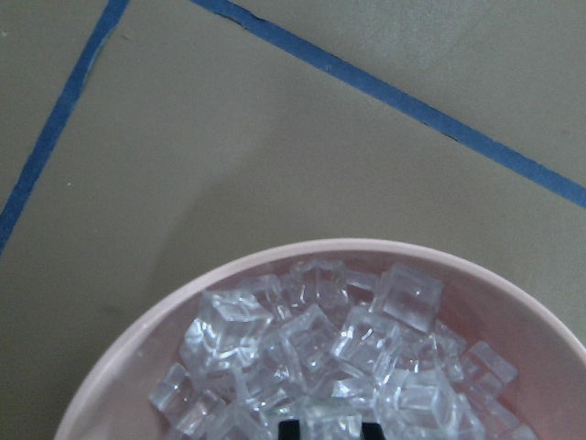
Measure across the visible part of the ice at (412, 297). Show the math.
True size ≈ 2.6 cm
Opposite edges: (379, 284), (438, 308)
Size in pixels = sqrt((438 - 379)^2 + (308 - 284)^2) = 64 px
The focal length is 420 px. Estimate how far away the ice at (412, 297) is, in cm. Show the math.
Distance from the camera = focal length * true size / size in pixels = 420 * 2.6 / 64 = 17.1 cm
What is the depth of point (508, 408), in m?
0.192
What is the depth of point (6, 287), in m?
0.229
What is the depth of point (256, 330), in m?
0.166
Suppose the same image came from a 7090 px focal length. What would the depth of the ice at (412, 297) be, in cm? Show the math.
Distance from the camera = focal length * true size / size in pixels = 7090 * 2.6 / 64 = 288.0 cm
